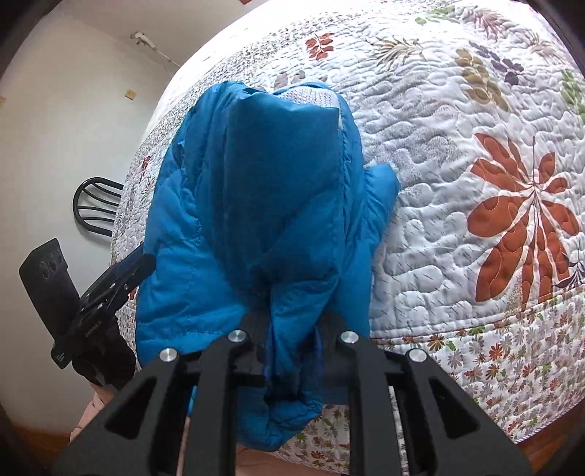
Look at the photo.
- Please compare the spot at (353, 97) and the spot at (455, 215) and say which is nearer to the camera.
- the spot at (455, 215)
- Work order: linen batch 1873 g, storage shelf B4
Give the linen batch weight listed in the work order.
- 1873 g
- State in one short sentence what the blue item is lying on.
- The blue item is lying on a floral quilt.
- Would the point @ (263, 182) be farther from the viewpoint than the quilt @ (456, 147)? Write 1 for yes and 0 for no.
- 0
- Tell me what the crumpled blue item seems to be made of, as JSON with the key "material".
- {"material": "fabric"}
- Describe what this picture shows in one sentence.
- A black gripper is over a bunched-up blue cloth or garment lying on a bed covered with a floral quilt, with a white wall to the left.
